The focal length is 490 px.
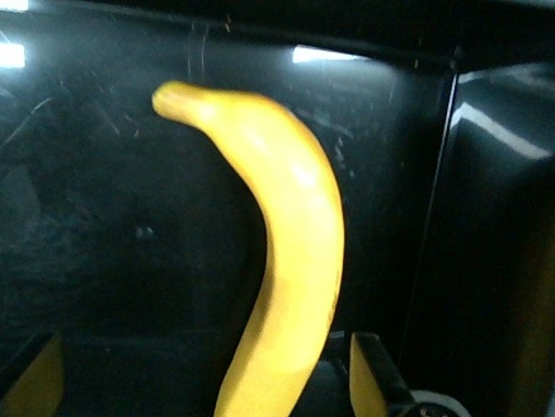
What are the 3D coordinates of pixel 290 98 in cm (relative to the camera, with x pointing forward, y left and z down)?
(24.3, -0.6, -5.5)

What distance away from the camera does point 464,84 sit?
0.822ft

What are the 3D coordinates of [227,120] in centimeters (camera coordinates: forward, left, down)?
(21.5, 2.2, -3.9)

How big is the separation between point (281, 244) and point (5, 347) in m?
0.16

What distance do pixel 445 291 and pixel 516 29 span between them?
129 mm

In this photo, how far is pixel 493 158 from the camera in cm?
23.0

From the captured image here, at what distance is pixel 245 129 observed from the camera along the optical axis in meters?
0.21

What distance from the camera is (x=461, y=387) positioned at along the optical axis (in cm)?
24.4

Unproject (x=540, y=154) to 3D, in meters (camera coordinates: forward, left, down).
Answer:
(0.206, -0.106, -0.022)

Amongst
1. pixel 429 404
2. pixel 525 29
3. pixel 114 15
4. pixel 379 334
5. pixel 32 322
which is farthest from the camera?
pixel 379 334

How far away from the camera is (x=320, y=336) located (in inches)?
9.08

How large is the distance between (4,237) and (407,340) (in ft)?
0.72

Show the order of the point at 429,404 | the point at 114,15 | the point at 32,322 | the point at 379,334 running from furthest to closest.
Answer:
the point at 379,334
the point at 32,322
the point at 114,15
the point at 429,404

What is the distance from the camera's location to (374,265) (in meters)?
0.27

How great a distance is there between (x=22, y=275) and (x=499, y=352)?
8.91 inches

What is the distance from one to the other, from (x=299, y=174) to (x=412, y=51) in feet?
0.30

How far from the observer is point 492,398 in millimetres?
225

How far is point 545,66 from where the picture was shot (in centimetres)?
20.3

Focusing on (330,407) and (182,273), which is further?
(330,407)

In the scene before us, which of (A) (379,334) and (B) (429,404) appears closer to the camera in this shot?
(B) (429,404)

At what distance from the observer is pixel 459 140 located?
0.25m

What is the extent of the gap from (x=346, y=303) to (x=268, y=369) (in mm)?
64

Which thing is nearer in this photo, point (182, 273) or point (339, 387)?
point (182, 273)
